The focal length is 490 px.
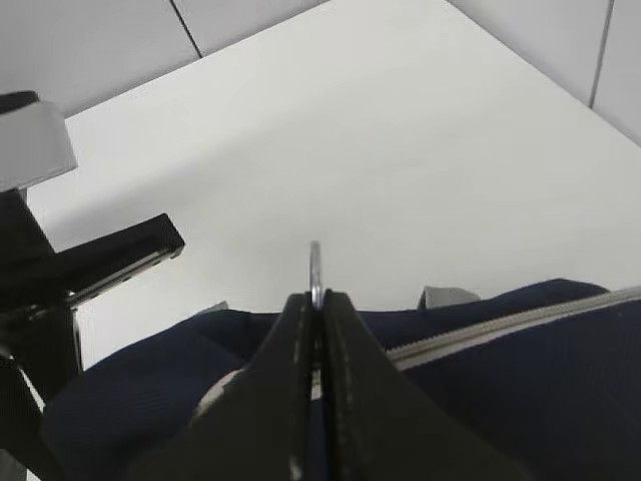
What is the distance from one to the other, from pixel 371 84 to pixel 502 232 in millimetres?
267

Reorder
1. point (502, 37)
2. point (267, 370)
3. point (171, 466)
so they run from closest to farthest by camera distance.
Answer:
point (171, 466) → point (267, 370) → point (502, 37)

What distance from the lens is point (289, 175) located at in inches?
20.90

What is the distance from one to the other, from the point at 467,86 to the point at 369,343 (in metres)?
0.518

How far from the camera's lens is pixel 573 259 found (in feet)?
1.291

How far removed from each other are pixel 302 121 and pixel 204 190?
0.142 meters

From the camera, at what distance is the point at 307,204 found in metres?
0.499

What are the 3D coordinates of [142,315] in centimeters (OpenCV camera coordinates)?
(-16.7, 8.6, 45.7)

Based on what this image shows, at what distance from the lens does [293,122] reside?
0.588m

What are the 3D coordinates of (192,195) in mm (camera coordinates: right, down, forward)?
(-145, -29, 547)

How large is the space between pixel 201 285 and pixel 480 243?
0.256m

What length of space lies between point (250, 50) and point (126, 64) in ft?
0.597

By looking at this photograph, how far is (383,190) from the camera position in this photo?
1.596ft

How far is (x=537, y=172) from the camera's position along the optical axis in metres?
0.455

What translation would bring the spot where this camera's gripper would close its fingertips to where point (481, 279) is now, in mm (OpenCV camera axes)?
(130, 21, 280)

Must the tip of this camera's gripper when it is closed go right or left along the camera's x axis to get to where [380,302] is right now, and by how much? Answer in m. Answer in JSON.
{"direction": "right", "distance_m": 0.049}

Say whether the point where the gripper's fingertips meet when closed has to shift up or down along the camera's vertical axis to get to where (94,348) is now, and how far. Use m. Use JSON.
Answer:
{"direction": "down", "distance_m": 0.088}

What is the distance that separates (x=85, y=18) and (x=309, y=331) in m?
0.708

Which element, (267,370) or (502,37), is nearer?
(267,370)

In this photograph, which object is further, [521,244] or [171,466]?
[521,244]

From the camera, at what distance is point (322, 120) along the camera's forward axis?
1.898 ft

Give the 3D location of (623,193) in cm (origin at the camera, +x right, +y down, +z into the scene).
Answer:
(25.4, -2.4, 41.9)

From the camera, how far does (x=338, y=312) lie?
10.3 cm

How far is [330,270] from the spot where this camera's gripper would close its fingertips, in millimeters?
321

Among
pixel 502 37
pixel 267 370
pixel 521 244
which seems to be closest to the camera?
pixel 267 370

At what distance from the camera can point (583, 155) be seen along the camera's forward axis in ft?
1.489
